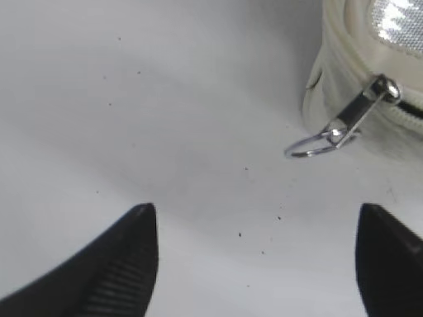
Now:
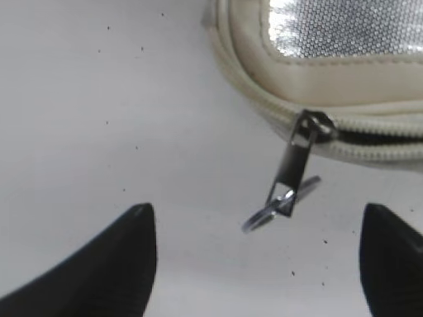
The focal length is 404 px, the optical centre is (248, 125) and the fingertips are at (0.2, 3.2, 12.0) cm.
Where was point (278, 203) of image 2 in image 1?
[332, 136]
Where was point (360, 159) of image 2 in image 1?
[407, 126]
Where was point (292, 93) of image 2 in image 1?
[371, 62]
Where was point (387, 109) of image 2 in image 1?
out of view
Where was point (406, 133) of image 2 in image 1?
out of view
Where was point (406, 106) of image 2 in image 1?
out of view
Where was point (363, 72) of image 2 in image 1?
out of view
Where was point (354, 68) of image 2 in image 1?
out of view
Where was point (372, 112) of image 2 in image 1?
out of view
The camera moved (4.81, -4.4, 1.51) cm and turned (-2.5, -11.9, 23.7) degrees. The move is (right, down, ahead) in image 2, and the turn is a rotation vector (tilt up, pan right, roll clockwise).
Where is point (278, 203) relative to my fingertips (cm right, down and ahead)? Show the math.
Same point in image 1: (332, 136)
Lens distortion: small
With the camera's turn undone = (332, 136) rotated by (2.5, 11.9, -23.7) degrees = (416, 64)
Disparity in y = 64 - 203 = -139 px
Pixels from centre = 64 - 125 = -61 px
Depth = (focal length * move down - pixels from centre * move ahead) / disparity = (404 * (-4.4) - (-61) * 1.51) / (-139) = (-1777.6 - (-92.11)) / (-139) = -1685.49 / (-139) = 12.1 cm
Right of the camera = (x - centre x) * depth / focal length = (278 - 248) * 12.1 / 404 = 0.9 cm
Down from the camera = (y - centre y) * depth / focal length = (203 - 125) * 12.1 / 404 = 2.3 cm
From the fingertips = (right, down, depth) - fingertips = (0.9, 2.3, 12.1) - (0.2, 3.2, 12.0) = (0.7, -0.9, 0.1) cm
Between the fingers? yes
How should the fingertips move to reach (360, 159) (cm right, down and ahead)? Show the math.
Same point in image 1: (407, 126)
Lens distortion: small
With the camera's turn undone = (407, 126) rotated by (2.5, 11.9, -23.7) degrees = (494, 18)
Disparity in y = 18 - 159 = -141 px
Pixels from centre = 18 - 125 = -107 px
Depth = (focal length * move down - pixels from centre * move ahead) / disparity = (404 * (-4.4) - (-107) * 1.51) / (-141) = (-1777.6 - (-161.57)) / (-141) = -1616.03 / (-141) = 11.5 cm
Right of the camera = (x - centre x) * depth / focal length = (360 - 248) * 11.5 / 404 = 3.2 cm
Down from the camera = (y - centre y) * depth / focal length = (159 - 125) * 11.5 / 404 = 1.0 cm
From the fingertips = (right, down, depth) - fingertips = (3.2, 1.0, 11.5) - (0.2, 3.2, 12.0) = (3.0, -2.2, -0.5) cm
Between the fingers? no
